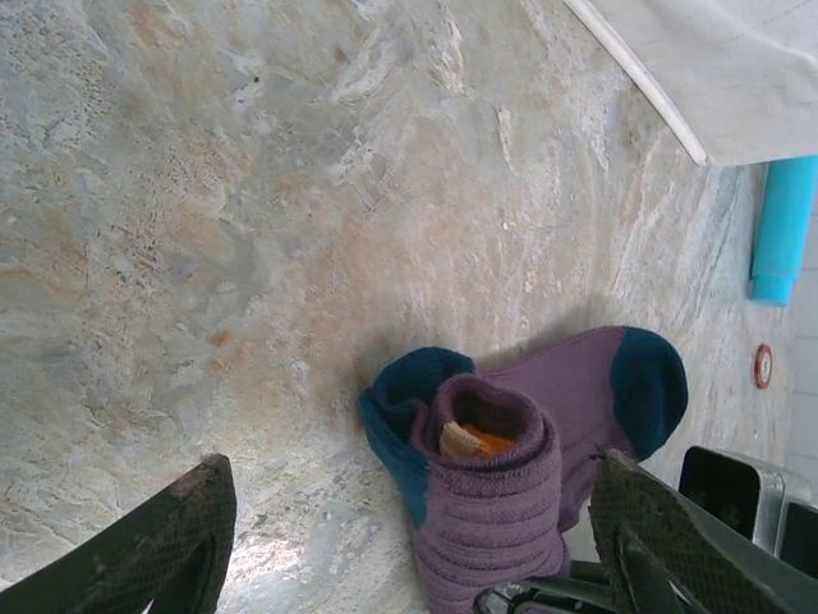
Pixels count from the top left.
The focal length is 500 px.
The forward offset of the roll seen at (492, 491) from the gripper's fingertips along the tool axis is 0.032 meters.
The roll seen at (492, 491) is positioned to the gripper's right.
